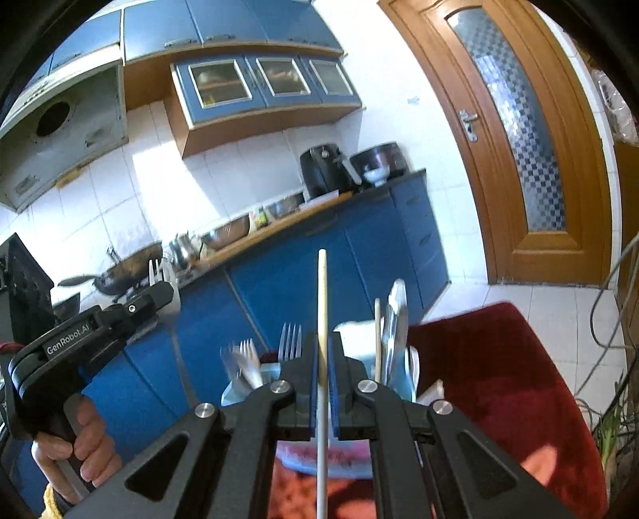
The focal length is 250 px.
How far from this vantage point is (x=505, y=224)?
1.071 metres

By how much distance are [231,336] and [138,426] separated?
437 mm

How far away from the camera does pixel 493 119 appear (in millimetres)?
819

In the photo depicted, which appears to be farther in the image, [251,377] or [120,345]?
[251,377]

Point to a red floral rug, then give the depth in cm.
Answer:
(491, 383), 24.7 cm

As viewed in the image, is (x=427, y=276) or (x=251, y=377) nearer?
(x=251, y=377)

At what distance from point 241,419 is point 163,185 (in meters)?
1.242

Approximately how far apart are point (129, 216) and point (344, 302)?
1.051 m

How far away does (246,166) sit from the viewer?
1197 millimetres

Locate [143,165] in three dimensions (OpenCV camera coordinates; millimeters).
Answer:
(-859, -545, 866)

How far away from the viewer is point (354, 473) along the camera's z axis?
0.703ft

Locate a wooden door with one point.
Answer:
(530,151)

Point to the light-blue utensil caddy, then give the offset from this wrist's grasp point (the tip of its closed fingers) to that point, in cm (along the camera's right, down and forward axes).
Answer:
(234, 396), offset (-9.8, 9.8, 11.3)

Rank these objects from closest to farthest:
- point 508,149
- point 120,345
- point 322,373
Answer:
1. point 322,373
2. point 120,345
3. point 508,149

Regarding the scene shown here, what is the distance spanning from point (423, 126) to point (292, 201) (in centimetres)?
89.5

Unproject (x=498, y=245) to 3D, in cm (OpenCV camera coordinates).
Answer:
(105.0, -18.7, 116.4)

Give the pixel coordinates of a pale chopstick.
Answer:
(322, 359)

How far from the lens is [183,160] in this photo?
992 millimetres

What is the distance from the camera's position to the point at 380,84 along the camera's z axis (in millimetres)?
1144

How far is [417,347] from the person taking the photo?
1.267 ft

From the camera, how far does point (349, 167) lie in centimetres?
109.8
